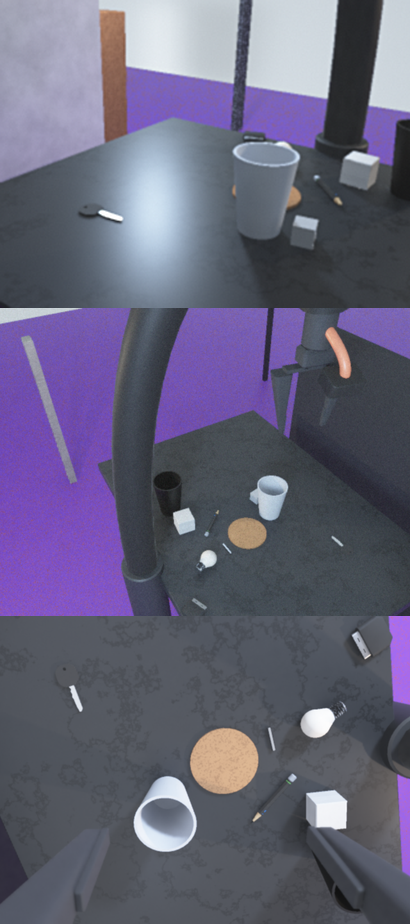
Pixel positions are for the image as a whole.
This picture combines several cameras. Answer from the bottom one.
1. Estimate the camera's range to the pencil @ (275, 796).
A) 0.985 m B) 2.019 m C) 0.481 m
C
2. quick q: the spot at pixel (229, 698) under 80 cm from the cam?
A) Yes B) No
A
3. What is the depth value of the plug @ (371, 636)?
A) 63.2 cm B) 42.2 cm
B
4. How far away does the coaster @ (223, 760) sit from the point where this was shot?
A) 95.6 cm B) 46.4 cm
B
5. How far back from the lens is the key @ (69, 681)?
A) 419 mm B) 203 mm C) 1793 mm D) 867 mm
A
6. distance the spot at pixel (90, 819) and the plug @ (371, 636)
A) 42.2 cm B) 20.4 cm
A
